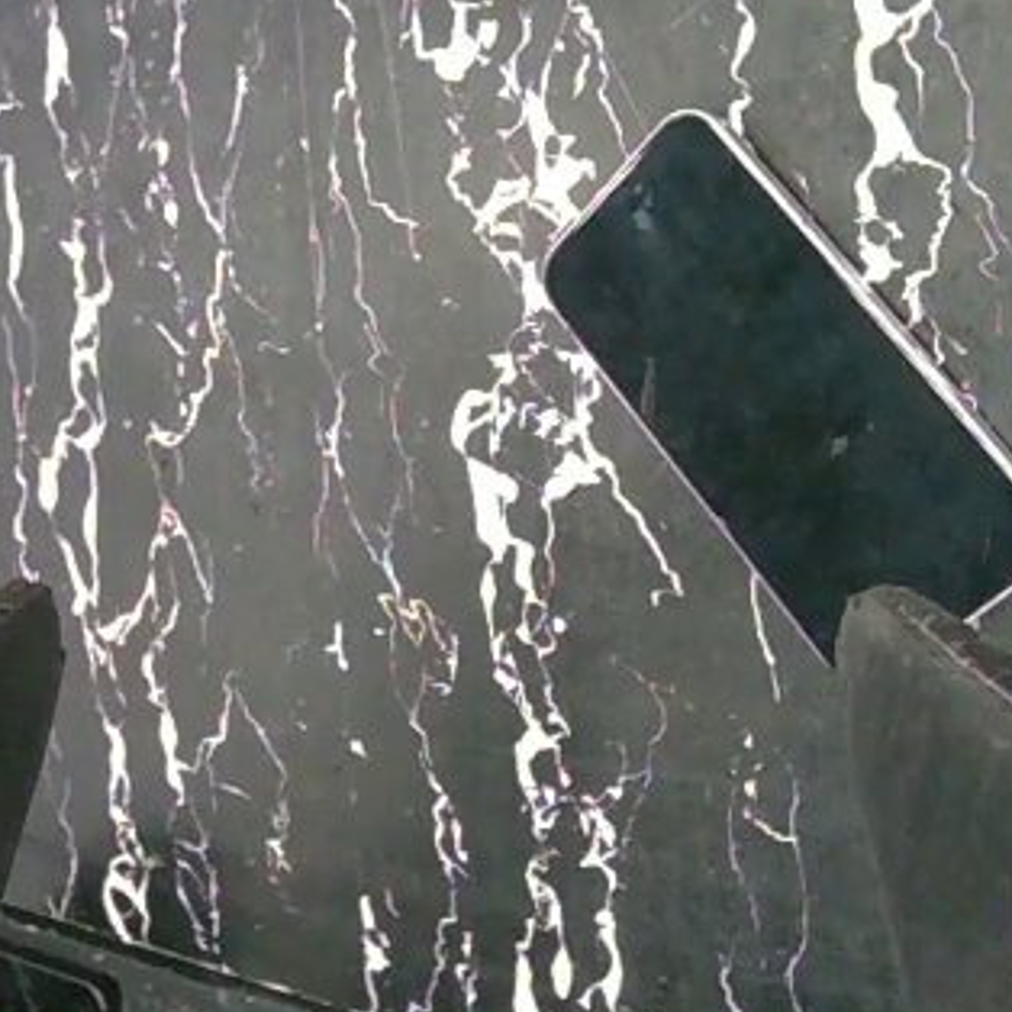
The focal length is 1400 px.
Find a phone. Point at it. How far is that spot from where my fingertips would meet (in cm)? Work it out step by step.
Where the fingertips would meet: pixel (440, 615), depth: about 14.9 cm
Phone: pixel (868, 491), depth: about 34.4 cm
Forward = object depth - fingertip depth = 34.4 - 14.9 = 19.5 cm
Right of the fingertips: about 9.5 cm
Down from the fingertips: about -0.7 cm
Straight-line distance = sqrt(forward^2 + right^2 + down^2) = sqrt(19.5^2 + 9.5^2 + (-0.7)^2) = 21.7 cm
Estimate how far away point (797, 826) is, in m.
0.375
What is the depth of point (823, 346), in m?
0.346
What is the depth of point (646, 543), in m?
0.393
